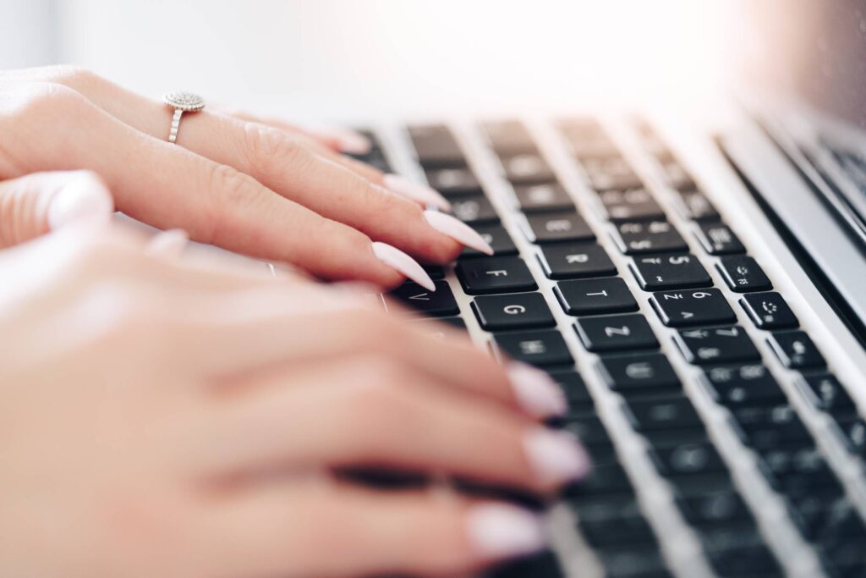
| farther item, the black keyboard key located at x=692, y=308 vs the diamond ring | The diamond ring |
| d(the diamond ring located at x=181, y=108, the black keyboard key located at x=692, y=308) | 4 inches |
